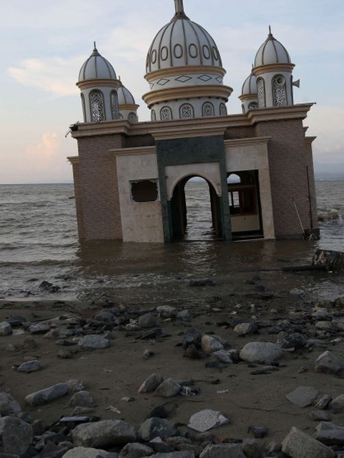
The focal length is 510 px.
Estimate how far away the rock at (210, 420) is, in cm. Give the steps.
Opposite edges: (188, 427), (223, 414)
Physical span: about 32.6 cm
Span in the image = sqrt((223 - 188)^2 + (427 - 414)^2) = 37 px
Depth = focal length * physical span / span in the image = 510 * 32.6 / 37 = 449.4 cm
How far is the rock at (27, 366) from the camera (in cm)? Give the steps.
Opposite edges: (16, 369), (41, 363)
Physical span: about 31.3 cm
Span in the image = sqrt((41 - 16)^2 + (369 - 363)^2) = 26 px
Depth = focal length * physical span / span in the image = 510 * 31.3 / 26 = 614.0 cm
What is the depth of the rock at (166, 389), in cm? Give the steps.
Opposite edges: (155, 390), (181, 390)
Physical span: about 25.7 cm
Span in the image = 181 - 155 = 26 px
Depth = focal length * physical span / span in the image = 510 * 25.7 / 26 = 504.1 cm
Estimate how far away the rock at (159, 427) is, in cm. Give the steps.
Opposite edges: (138, 430), (175, 426)
Physical span: about 31.8 cm
Span in the image = sqrt((175 - 138)^2 + (430 - 426)^2) = 37 px
Depth = focal length * physical span / span in the image = 510 * 31.8 / 37 = 438.3 cm
